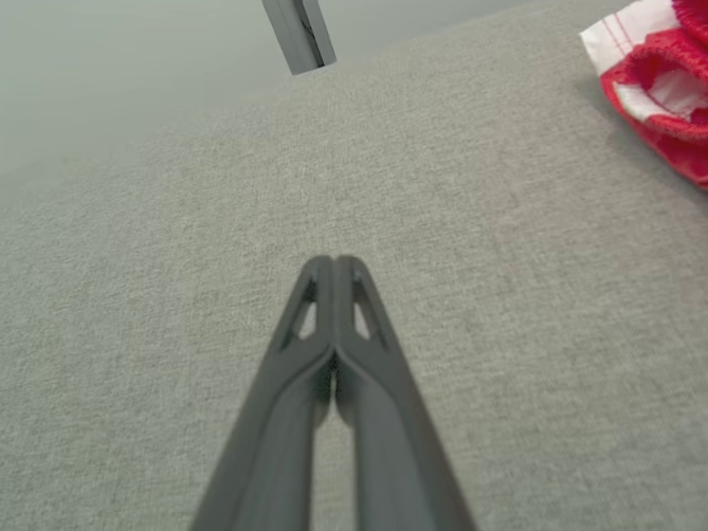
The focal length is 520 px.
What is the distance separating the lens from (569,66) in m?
0.27

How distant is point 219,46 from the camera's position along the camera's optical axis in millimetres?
643

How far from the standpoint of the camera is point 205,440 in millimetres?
169

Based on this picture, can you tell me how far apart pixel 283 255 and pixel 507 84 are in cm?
15.0

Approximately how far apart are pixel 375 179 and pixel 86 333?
0.14m

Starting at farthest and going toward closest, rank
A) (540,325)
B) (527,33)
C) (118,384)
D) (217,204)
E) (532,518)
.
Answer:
(527,33), (217,204), (118,384), (540,325), (532,518)

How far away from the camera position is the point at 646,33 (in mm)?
211

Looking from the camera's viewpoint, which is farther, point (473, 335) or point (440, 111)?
point (440, 111)

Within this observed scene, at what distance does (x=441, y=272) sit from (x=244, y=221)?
103mm

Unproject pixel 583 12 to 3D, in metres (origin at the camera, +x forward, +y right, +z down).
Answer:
(0.316, 0.141, -0.157)

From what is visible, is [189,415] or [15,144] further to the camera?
[15,144]

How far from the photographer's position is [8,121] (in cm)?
70.5

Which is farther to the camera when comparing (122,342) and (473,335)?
(122,342)

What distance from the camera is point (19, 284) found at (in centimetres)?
26.8

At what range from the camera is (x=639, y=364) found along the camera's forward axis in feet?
0.49

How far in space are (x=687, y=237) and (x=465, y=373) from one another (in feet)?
0.29

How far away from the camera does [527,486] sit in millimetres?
136

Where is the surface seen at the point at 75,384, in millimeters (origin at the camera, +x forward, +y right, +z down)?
(203, -110, 47)

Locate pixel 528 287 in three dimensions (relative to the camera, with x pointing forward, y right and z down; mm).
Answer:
(174, 58, 7)

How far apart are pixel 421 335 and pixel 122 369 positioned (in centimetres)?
11.7

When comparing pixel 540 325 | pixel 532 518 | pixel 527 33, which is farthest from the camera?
pixel 527 33

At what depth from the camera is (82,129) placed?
2.346ft

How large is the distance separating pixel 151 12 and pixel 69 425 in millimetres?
578
